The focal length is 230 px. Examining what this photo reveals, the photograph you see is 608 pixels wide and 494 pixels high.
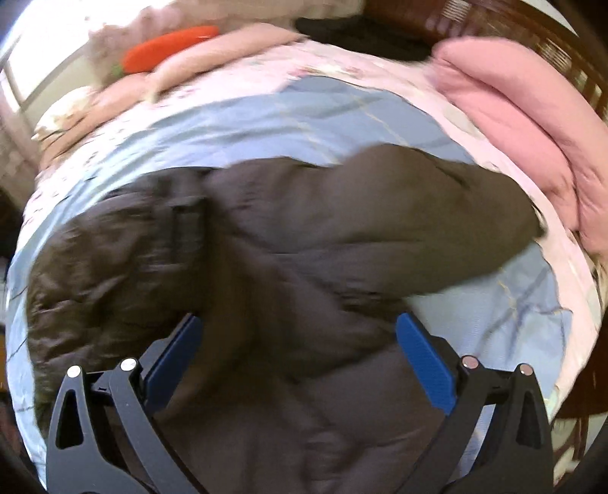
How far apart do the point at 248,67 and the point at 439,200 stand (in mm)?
739

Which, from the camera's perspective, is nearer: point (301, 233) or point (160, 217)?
point (160, 217)

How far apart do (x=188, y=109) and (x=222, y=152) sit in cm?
25.2

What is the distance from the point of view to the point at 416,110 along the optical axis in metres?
0.40

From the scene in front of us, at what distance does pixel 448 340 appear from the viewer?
210 mm

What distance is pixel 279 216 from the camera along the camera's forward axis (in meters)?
0.24

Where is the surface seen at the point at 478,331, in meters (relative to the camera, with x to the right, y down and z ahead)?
(0.210, 0.098, 0.204)

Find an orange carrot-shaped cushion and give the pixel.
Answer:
(167,49)

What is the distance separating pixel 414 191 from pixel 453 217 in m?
0.06

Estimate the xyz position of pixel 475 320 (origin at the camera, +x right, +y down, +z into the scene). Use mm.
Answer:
(207, 86, 211)

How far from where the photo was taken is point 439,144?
1.165ft

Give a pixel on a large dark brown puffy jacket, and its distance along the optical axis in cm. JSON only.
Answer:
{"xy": [296, 258], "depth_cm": 22.3}

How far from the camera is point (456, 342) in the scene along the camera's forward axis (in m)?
0.21

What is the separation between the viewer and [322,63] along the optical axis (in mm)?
568

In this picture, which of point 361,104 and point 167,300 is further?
point 361,104

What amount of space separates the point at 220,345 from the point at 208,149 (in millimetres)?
349

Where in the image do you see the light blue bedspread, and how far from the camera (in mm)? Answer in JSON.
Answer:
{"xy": [265, 117], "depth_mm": 410}

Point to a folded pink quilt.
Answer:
(524,125)

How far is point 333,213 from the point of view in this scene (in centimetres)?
22.8

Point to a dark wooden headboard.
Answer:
(559, 49)

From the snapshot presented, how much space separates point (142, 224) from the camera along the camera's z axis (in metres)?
0.18

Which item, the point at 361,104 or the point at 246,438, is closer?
the point at 246,438
